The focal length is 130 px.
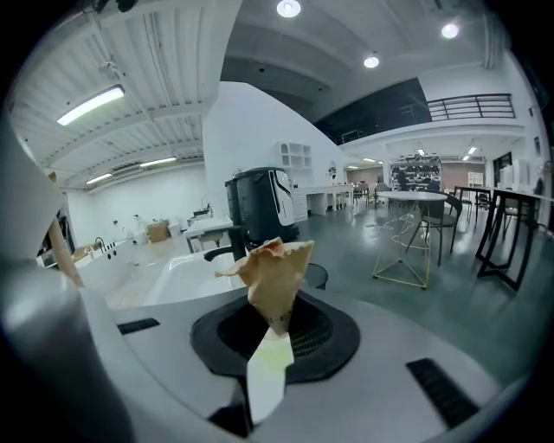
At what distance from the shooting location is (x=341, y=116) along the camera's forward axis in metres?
5.906

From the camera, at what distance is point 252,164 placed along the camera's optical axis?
9.070ft

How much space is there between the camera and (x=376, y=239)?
1.583 metres

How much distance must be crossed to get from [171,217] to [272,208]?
4.855 m

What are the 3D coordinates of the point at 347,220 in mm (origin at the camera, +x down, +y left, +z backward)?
(16, -1495, -2688)

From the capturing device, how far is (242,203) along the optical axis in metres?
1.784

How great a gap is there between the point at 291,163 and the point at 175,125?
9.585ft

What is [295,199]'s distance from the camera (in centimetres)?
278.9

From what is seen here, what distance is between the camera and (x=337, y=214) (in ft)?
11.104

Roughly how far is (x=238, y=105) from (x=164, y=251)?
4090 millimetres

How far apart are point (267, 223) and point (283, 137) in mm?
2576

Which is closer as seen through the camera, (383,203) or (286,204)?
(286,204)

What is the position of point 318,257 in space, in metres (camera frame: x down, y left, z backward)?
(0.428, -0.442, -1.405)

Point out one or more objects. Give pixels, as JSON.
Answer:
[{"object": "pale green toothbrush handle", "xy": [267, 373]}]

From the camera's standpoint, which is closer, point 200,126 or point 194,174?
point 200,126

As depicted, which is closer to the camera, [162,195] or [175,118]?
[175,118]

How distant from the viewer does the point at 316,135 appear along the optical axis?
3533 millimetres

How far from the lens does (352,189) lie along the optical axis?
4084mm
